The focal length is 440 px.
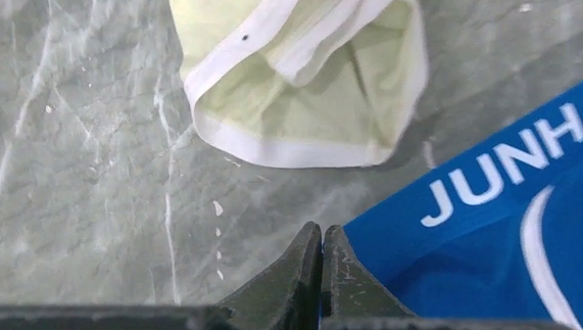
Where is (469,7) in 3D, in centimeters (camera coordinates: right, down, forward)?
(8.4, -7.5, 20.2)

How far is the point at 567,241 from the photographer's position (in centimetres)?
18.6

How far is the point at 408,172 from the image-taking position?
202mm

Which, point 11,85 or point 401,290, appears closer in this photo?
point 401,290

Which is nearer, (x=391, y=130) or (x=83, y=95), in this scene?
(x=391, y=130)

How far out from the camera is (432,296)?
189 mm

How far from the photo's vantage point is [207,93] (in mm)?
193

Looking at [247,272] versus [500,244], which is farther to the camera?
[247,272]

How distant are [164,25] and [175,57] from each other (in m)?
0.016

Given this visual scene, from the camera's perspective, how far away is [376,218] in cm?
16.3

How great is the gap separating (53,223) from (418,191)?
0.545 ft

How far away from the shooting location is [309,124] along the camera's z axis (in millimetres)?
201

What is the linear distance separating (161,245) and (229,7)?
0.111 meters

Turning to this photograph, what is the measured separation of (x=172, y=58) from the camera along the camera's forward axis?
0.213m

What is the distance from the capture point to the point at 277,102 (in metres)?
0.200

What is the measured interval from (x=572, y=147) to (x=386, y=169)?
7.8 centimetres

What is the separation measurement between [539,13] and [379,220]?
13.2cm

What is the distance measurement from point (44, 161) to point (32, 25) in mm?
63

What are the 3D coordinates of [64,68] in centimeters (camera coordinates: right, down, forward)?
(-10.4, -4.4, 21.7)

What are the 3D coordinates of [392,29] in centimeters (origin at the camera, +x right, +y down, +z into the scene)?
(4.2, -5.5, 17.8)

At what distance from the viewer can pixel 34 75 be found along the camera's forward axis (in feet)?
0.715
